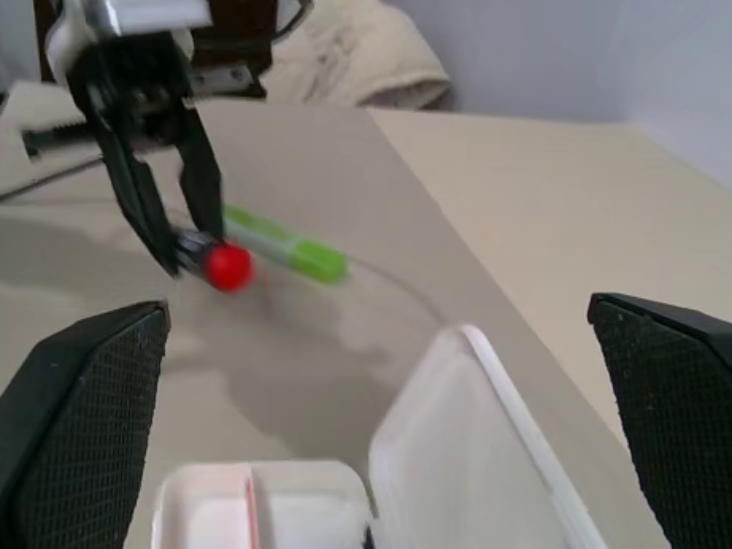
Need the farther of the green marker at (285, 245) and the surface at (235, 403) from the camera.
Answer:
The green marker at (285, 245) is more distant.
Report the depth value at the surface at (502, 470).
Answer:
Depth: 20.5 centimeters.
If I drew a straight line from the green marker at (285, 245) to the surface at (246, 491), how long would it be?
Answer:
My estimate is 21.4 centimeters.
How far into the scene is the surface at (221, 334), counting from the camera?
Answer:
About 38.4 centimeters.
